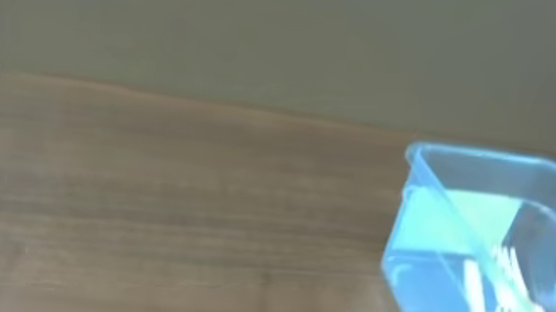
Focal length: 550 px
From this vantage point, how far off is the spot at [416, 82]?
~65.1 cm
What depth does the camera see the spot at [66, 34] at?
~57.8 cm
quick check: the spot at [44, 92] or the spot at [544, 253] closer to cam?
the spot at [544, 253]
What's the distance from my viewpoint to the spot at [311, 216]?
~46.7 cm
